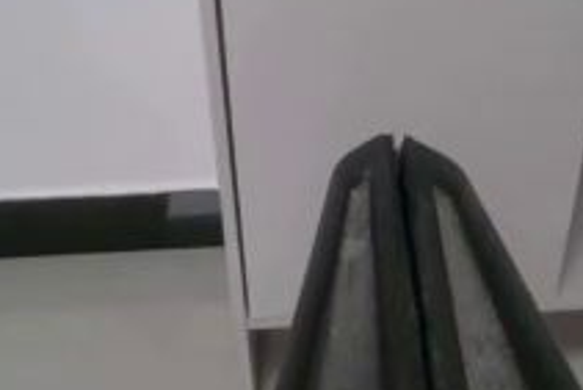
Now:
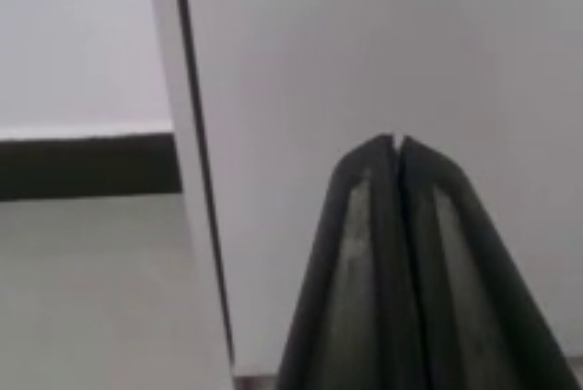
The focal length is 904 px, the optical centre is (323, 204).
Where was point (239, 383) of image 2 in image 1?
[258, 338]
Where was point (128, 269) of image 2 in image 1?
[164, 299]
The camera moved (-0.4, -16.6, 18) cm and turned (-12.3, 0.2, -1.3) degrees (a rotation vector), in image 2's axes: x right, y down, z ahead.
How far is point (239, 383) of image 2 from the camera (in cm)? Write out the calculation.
Match in image 1: (258, 338)
Lens distortion: small
With the camera's turn undone = (258, 338) rotated by (12.3, -0.2, 1.3) degrees = (255, 141)
Parallax in y = 141 − 383 = -242 px
Pixels from centre = 141 − 204 = -63 px
Depth = (focal length × move down − pixels from centre × move ahead) ÷ parallax = (904 × (-16.6) − (-63) × 18) ÷ (-242) = (-15006.4 − (-1134)) ÷ (-242) = -13872.4 ÷ (-242) = 57.3 cm
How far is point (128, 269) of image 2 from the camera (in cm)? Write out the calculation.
Match in image 1: (164, 299)
Lens distortion: small
With the camera's turn undone = (164, 299) rotated by (12.3, -0.2, 1.3) degrees = (161, 101)
Parallax in y = 101 − 269 = -168 px
Pixels from centre = 101 − 204 = -103 px
Depth = (focal length × move down − pixels from centre × move ahead) ÷ parallax = (904 × (-16.6) − (-103) × 18) ÷ (-168) = (-15006.4 − (-1854)) ÷ (-168) = -13152.4 ÷ (-168) = 78.3 cm
